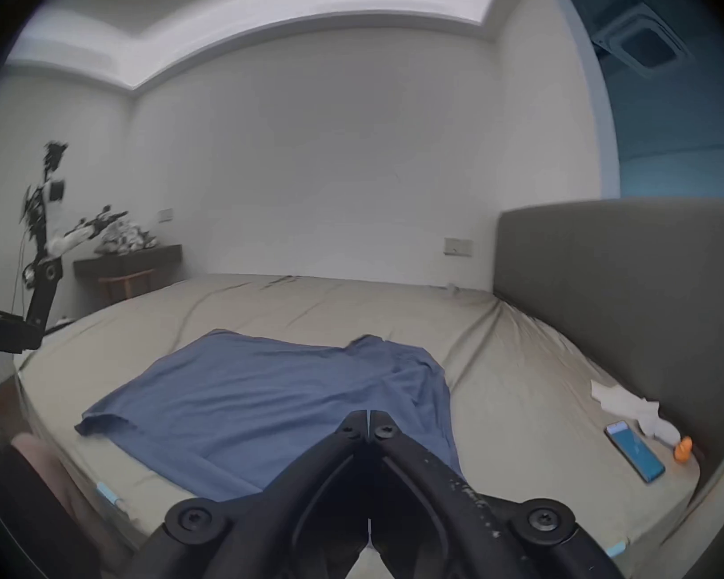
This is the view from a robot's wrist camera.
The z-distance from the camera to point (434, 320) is 90 cm.
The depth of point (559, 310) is 74 cm.
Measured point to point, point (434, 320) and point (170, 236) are 204 cm apart.
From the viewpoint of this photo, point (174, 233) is 163 cm away.
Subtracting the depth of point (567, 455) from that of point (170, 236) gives 138 cm.
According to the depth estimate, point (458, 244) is 145 cm from the camera.
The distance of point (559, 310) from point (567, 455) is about 65 cm.
